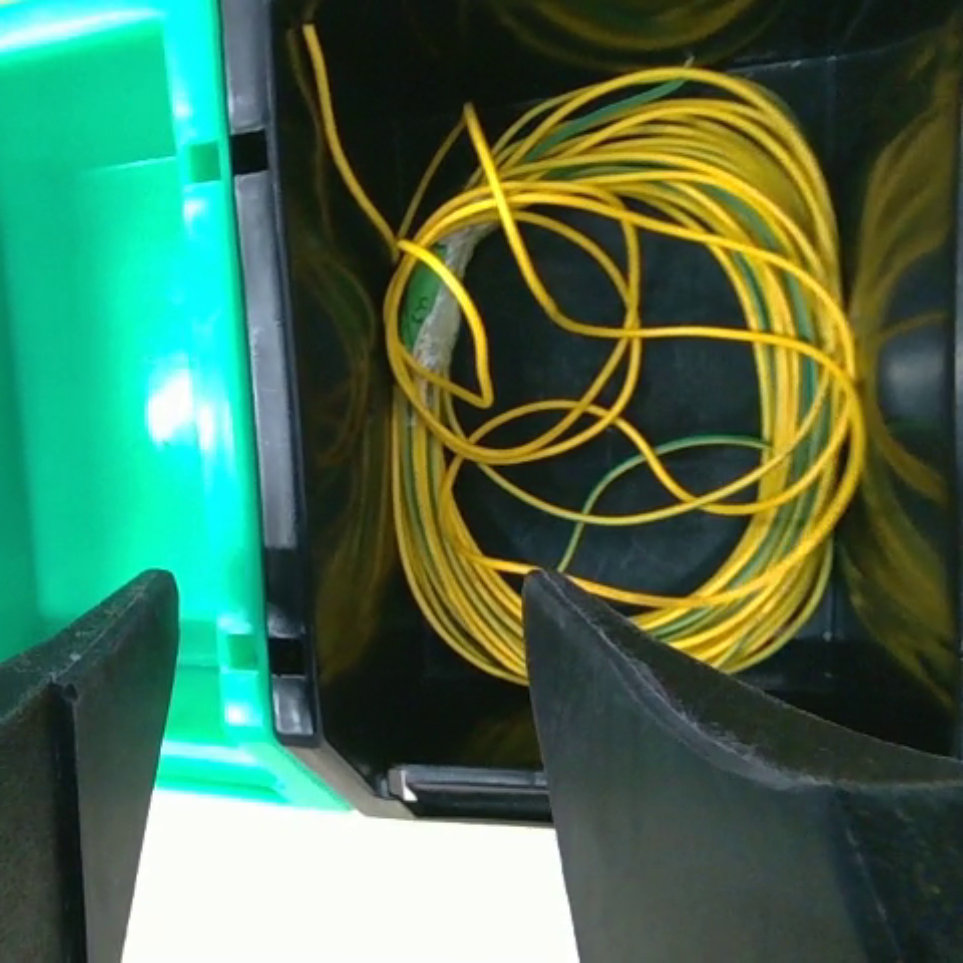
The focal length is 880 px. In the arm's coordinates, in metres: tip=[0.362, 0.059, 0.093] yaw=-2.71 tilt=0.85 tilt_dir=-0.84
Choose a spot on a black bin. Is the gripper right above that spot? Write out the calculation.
Black bin: at (905, 81)
Where the gripper would land: (432, 535)
Gap right in the picture ≈ 0.089 m
Gap up in the picture ≈ 0.085 m
Picture right, in the arm's axes = (cos(yaw), sin(yaw)) = (cos(-2.71), sin(-2.71)) = (-0.908, -0.418)
Picture up, in the arm's axes = (-sin(yaw), cos(yaw)) = (0.418, -0.908)
Move = gap right * picture right + gap up * picture up = 0.089 * (-0.908, -0.418) + 0.085 * (0.418, -0.908) = (-0.045, -0.114) m
New position = tip + move = (0.362, 0.059) + (-0.045, -0.114) = (0.317, -0.055) m
Distance to move = sqrt((-0.045)^2 + (-0.114)^2) = 0.123 m
Lined up (within 0.02 m)? 0.123 >= 0.02, so no
